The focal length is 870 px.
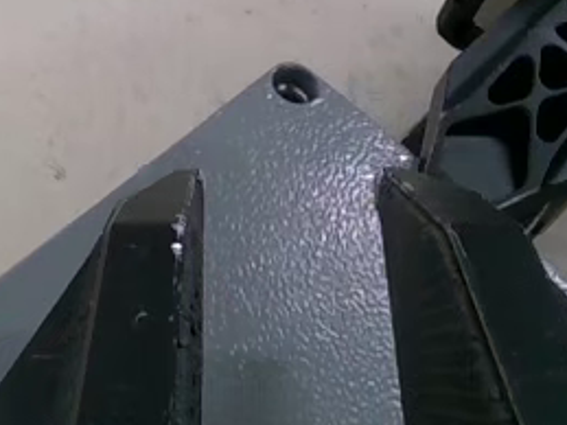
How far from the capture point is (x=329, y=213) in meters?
0.132

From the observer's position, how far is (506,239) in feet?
0.265

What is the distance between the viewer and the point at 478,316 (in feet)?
0.234

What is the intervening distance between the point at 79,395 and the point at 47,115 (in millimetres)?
154

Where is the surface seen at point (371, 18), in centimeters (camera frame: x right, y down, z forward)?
(2.9, -6.5, 28.6)

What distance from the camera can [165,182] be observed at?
0.093m

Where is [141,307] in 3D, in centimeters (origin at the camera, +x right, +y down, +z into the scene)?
(-1.2, 0.8, 7.0)

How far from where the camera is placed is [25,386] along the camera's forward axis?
0.067m

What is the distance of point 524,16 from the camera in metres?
0.162

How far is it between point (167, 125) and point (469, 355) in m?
0.160

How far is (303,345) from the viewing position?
0.393 ft

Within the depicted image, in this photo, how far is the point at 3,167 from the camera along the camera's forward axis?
19.2 cm

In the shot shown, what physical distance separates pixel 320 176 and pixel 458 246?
5.8cm

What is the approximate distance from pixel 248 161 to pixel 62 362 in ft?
0.227

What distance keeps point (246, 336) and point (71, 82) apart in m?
0.121

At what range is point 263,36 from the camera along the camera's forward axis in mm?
258

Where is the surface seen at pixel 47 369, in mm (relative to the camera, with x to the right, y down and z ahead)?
(-19, 12, 68)

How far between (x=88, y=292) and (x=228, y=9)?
19.7 cm
